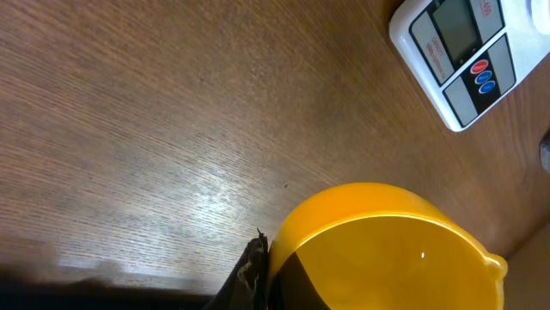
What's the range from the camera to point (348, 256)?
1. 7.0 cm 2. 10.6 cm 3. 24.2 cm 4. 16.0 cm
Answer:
2
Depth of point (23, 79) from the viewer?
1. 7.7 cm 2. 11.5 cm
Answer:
2
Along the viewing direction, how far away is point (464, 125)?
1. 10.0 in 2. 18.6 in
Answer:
1
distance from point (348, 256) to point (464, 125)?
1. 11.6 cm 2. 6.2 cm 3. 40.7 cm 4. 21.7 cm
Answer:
4
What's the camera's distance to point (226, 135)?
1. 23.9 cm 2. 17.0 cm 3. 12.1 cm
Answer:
2
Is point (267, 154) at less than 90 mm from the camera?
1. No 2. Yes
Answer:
1
